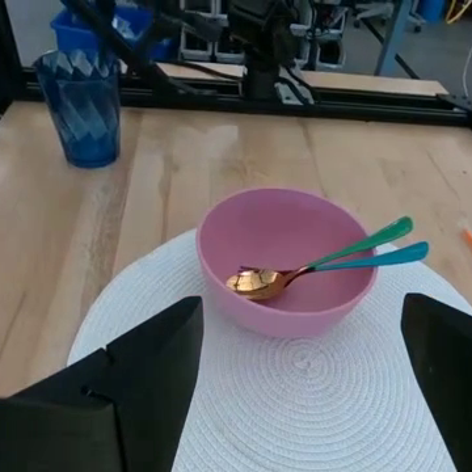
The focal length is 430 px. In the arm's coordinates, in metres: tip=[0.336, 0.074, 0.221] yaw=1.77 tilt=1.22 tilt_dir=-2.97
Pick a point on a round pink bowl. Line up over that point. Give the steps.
Round pink bowl: pixel (272, 228)
Spot straight below the gripper: below the image
Error right in the image: about 0.014 m
Error up in the image: about 0.248 m
Image right, in the arm's axes = (cos(yaw), sin(yaw)) = (cos(1.77), sin(1.77)) = (-0.198, 0.980)
Image up, in the arm's axes = (-sin(yaw), cos(yaw)) = (-0.980, -0.198)
Move = error right * image right + error up * image up = 0.014 * (-0.198, 0.980) + 0.248 * (-0.980, -0.198) = (-0.246, -0.035) m
Target = tip + move = (0.336, 0.074) + (-0.246, -0.035) = (0.090, 0.039) m
Length of the move = sqrt((-0.246)^2 + (-0.035)^2) = 0.248 m
Lined up to begin with (within 0.02 m)? 0.248 >= 0.02, so no
